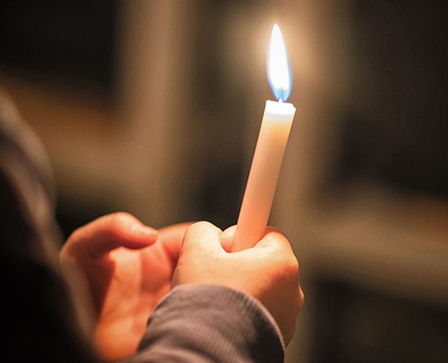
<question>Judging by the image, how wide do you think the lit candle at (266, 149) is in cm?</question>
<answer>1.8 centimeters.</answer>
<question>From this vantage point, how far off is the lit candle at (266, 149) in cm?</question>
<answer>58.3 centimeters.</answer>
